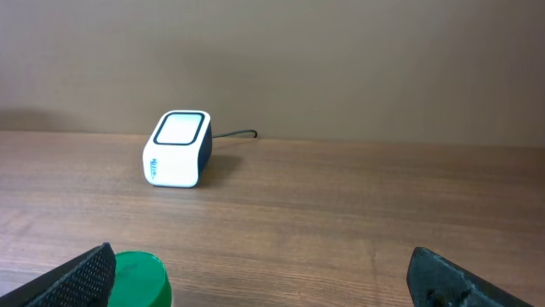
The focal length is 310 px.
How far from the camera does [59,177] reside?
0.51 m

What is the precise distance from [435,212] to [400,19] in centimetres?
32.1

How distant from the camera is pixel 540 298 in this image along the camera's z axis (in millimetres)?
300

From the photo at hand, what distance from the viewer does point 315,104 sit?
60.0 cm

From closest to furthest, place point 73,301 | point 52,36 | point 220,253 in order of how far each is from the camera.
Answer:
point 73,301 < point 220,253 < point 52,36

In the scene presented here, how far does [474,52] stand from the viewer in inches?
20.68

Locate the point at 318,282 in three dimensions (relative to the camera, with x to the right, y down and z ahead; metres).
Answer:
(0.047, 0.133, 0.317)

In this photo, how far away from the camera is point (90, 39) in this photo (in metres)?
0.59

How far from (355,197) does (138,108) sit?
48.6 cm

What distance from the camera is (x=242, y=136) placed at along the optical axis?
65.3 cm

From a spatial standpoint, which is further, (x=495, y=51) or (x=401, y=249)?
(x=495, y=51)

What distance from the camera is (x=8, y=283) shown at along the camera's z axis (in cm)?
31.2

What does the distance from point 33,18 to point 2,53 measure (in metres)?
0.12

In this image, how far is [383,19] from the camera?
517mm

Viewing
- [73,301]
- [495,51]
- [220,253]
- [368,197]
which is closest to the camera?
[73,301]

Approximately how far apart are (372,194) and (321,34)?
0.29 m

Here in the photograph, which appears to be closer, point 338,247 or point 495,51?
point 338,247

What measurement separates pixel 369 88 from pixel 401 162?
0.488 ft

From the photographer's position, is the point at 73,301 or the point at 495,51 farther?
the point at 495,51

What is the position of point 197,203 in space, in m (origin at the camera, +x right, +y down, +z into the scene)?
(-0.109, 0.072, 0.439)

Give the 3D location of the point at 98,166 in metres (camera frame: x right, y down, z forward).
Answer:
(-0.317, 0.024, 0.542)

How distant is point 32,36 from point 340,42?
620mm

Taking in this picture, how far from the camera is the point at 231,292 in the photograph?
1.000 feet
